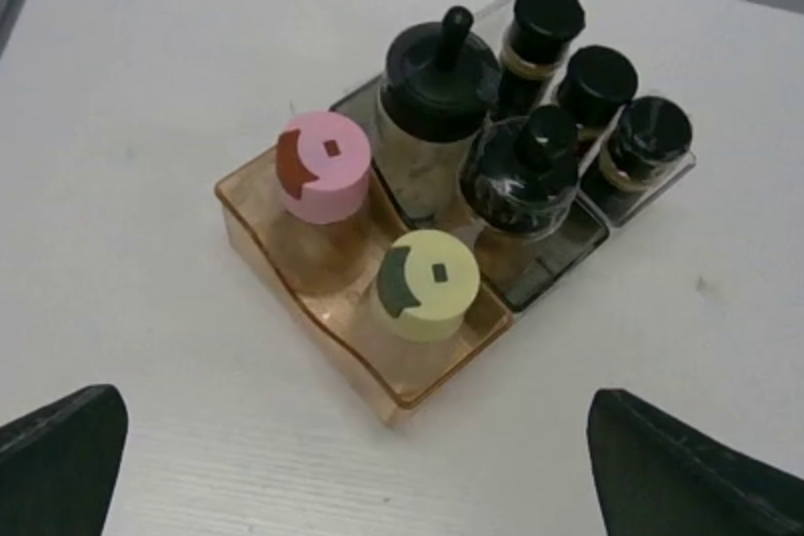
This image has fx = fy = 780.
Operator: distance from camera to the yellow-green-capped jar located at [429, 283] (millimeters)?
Robot: 355 millimetres
Operator: How far from the camera would you say the pink-capped jar located at [323, 167] is (millimeters)?
Robot: 378 millimetres
Operator: Does the yellow-green-capped jar located at [429, 283] measure wider than 80 millimetres across? Answer yes or no.
Robot: no
